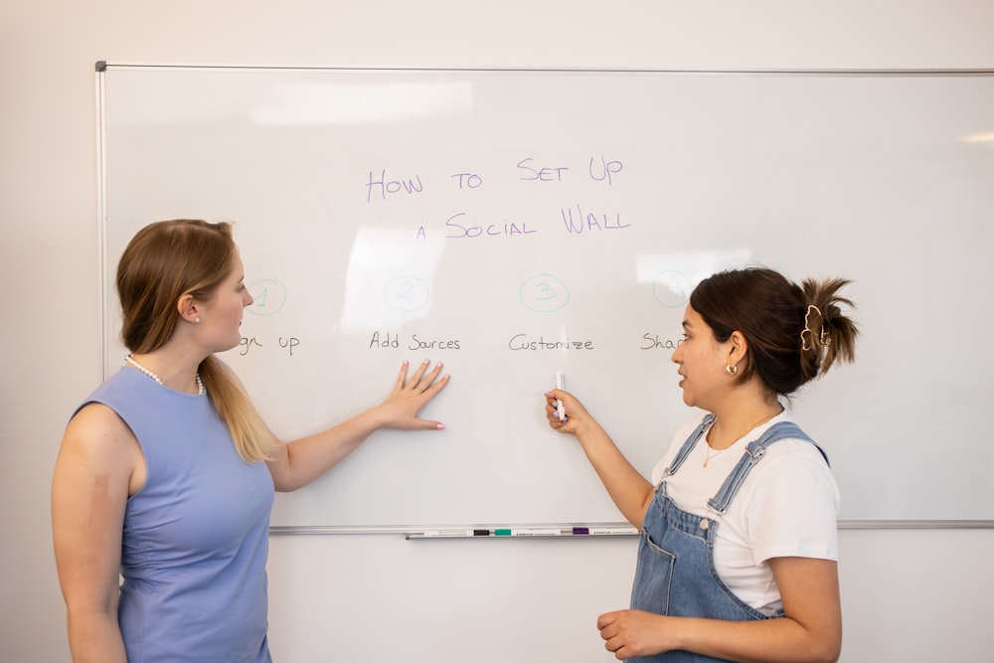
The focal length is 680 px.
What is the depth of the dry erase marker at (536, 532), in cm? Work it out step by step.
Opposite edges: (511, 532), (561, 531)
Physical span across the line of sight ≈ 12.5 cm
Span in the image = sqrt((561 - 511)^2 + (532 - 531)^2) = 50 px
Depth = focal length * physical span / span in the image = 680 * 12.5 / 50 = 170.0 cm
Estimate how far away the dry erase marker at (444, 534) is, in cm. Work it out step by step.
Opposite edges: (415, 535), (474, 533)
Physical span across the line of sight ≈ 14.7 cm
Span in the image = sqrt((474 - 415)^2 + (535 - 533)^2) = 59 px
Depth = focal length * physical span / span in the image = 680 * 14.7 / 59 = 169.4 cm
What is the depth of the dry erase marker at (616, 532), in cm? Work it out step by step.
Opposite edges: (589, 531), (639, 531)
Physical span across the line of sight ≈ 12.6 cm
Span in the image = 639 - 589 = 50 px
Depth = focal length * physical span / span in the image = 680 * 12.6 / 50 = 171.4 cm
